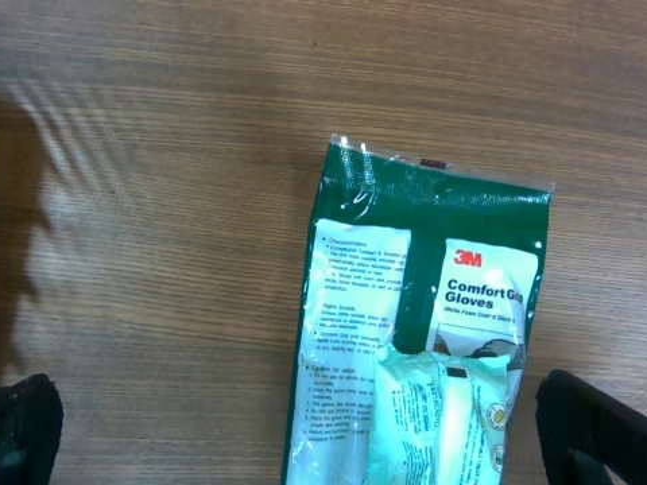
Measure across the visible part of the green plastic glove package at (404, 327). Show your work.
Physical size ≈ 12.7 cm
Opposite edges: (303, 307), (526, 352)
Size in the image = √((526 - 303)² + (352 - 307)²) = 227 px
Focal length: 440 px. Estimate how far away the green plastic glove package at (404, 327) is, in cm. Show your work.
Distance from the camera = focal length × physical size / size in the image = 440 × 12.7 / 227 = 24.6 cm
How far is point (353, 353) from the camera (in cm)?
23.0
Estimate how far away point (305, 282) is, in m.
0.23
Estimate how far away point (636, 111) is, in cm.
27.5
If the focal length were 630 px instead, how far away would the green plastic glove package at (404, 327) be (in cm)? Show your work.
Distance from the camera = focal length × physical size / size in the image = 630 × 12.7 / 227 = 35.2 cm
